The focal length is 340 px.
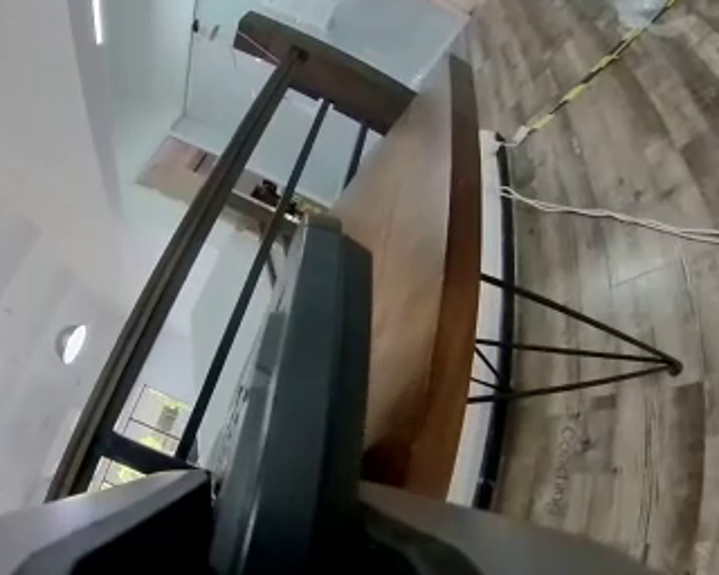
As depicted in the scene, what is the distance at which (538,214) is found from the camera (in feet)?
3.871

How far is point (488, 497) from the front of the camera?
784 mm

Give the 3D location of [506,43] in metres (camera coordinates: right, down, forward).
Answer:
(0.946, -1.412, 1.849)

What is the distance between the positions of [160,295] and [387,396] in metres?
0.694

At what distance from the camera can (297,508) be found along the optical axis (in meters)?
0.064

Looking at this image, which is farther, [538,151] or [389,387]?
[538,151]

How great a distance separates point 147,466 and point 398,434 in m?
0.685

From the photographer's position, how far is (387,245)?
28.6cm

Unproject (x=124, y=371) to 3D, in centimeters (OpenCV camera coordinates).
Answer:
(-49.2, 18.2, 59.5)

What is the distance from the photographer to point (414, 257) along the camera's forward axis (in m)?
0.229

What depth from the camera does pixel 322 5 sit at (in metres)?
2.589

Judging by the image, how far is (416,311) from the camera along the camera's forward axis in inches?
7.80

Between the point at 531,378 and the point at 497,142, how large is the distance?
102.2 centimetres

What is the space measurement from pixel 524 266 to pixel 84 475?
1.345 m

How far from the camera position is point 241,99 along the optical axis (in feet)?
11.654

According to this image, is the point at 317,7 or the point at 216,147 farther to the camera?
the point at 216,147

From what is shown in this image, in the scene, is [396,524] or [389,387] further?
[389,387]

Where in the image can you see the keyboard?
[299,391]
